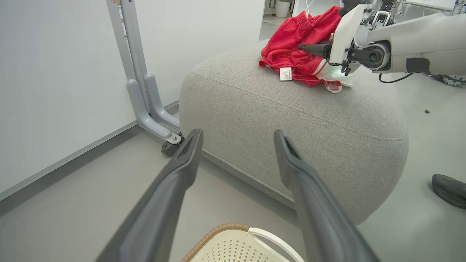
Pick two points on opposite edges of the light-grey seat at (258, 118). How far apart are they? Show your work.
Actual span ≈ 56.5 cm
Opposite edges: (179, 95), (406, 162)
Span in pixels = √((406 - 179)² + (162 - 95)²) = 237 px
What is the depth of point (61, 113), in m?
0.493
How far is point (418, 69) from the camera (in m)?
0.255
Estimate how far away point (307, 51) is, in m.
0.382
